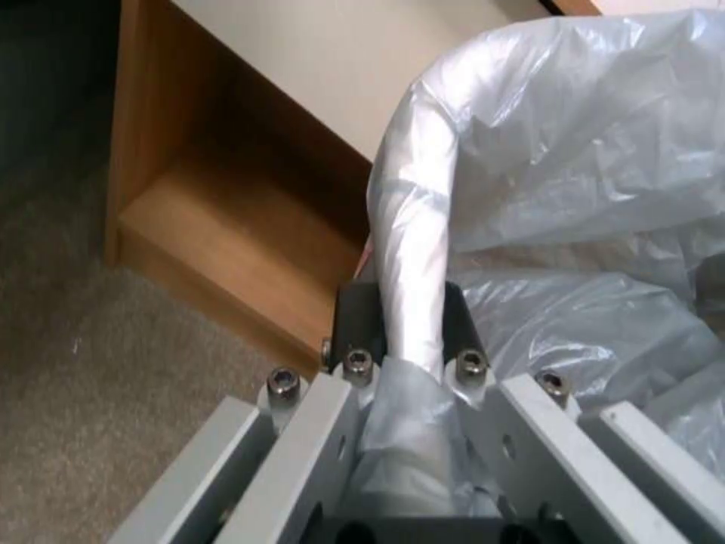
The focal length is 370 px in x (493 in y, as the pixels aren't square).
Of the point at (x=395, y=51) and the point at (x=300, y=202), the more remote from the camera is the point at (x=300, y=202).
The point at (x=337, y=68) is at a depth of 0.276 meters.
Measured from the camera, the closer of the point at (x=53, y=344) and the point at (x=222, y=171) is the point at (x=53, y=344).
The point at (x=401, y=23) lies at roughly 0.255 meters from the camera.
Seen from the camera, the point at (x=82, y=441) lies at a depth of 0.369 meters.
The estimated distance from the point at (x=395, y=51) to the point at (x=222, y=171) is 0.379 meters.
